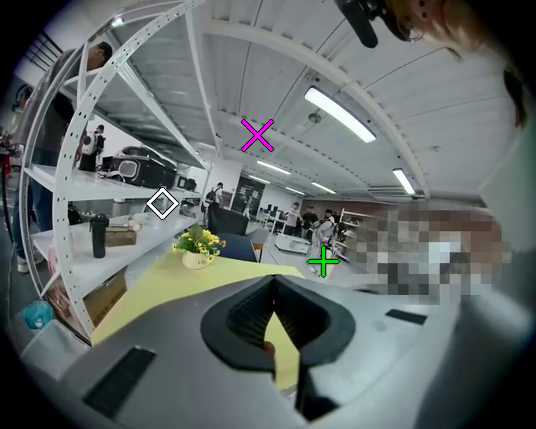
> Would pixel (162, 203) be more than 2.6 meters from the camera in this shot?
No.
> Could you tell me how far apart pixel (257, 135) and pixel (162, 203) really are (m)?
It's about 2.82 meters.
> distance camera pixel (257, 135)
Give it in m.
Close to 3.15 meters.
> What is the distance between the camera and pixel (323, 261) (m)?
2.43 meters, roughly.
